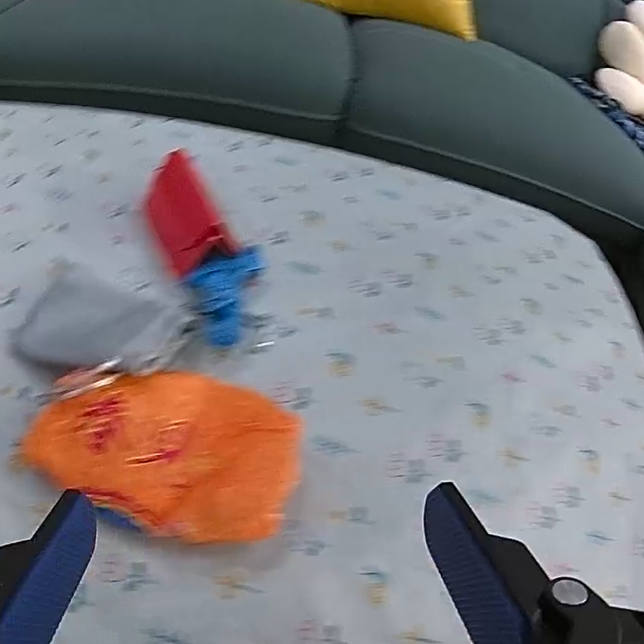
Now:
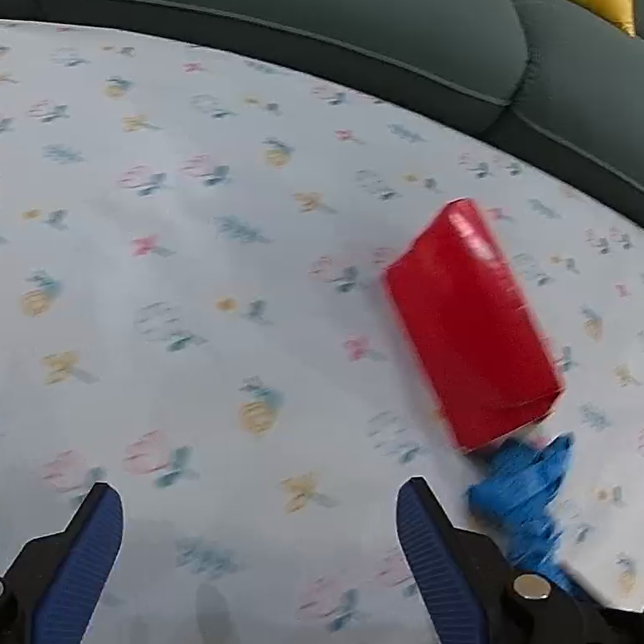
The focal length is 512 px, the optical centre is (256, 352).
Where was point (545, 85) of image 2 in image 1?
[369, 96]
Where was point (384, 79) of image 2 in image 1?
[234, 118]
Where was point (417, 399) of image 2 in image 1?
[154, 259]
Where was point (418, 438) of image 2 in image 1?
[152, 277]
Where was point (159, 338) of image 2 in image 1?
[12, 244]
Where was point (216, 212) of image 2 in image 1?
[50, 188]
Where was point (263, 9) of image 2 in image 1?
[134, 79]
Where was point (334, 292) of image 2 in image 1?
[111, 216]
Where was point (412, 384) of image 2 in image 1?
[152, 253]
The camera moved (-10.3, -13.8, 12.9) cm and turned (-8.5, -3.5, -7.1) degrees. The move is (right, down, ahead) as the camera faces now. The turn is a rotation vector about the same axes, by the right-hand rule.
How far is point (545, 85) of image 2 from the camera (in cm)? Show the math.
In image 1: (369, 96)
Lens distortion: too large to triangulate
Depth ≈ 53.1 cm
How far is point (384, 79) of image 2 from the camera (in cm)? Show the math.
In image 1: (234, 118)
Lens distortion: too large to triangulate
Depth ≈ 57.3 cm
